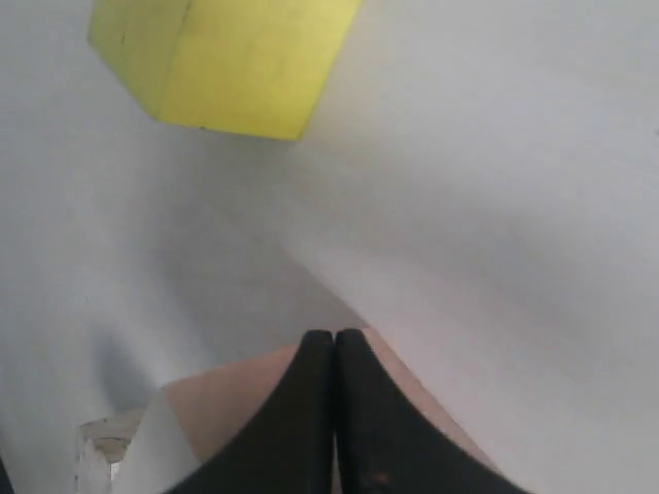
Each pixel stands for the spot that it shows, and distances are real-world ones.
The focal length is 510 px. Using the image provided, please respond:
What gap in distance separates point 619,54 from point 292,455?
11.5cm

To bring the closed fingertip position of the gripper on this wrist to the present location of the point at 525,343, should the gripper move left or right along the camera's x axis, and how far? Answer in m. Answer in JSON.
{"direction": "right", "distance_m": 0.052}

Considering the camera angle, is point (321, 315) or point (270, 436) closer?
point (270, 436)

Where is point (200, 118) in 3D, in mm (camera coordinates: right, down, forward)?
(-41, -35, 166)

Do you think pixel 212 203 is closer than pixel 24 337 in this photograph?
Yes

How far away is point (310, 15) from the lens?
0.171 m

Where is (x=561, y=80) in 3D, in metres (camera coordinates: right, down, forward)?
(0.059, -0.037, 0.130)

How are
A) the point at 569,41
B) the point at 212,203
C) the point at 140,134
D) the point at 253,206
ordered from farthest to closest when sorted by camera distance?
the point at 140,134
the point at 212,203
the point at 253,206
the point at 569,41

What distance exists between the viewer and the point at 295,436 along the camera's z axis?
7.5 cm

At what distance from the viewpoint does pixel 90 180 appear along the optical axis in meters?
0.330

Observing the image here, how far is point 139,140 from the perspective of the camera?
28.4cm

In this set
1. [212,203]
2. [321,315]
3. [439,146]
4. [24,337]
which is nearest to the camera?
[439,146]

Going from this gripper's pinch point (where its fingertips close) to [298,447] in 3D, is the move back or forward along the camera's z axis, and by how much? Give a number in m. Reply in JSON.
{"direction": "back", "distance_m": 0.049}

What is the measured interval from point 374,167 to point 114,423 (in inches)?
7.42

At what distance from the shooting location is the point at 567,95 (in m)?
0.129

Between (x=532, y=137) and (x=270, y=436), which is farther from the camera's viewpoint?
(x=532, y=137)

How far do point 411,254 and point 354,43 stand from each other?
0.249ft

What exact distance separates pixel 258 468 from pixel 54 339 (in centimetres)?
37.4

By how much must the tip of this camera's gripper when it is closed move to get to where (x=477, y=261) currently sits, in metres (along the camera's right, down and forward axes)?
(0.042, -0.024, 0.026)

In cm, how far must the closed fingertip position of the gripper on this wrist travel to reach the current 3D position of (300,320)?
7.8

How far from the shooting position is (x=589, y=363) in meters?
0.127

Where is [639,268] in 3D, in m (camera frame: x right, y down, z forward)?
(0.072, 0.009, 0.119)

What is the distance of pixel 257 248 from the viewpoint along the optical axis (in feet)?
0.702

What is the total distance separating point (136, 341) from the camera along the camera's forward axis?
29.1 cm

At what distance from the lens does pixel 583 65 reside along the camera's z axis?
12.6cm

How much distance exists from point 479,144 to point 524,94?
18 mm

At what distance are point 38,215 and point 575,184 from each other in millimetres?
394
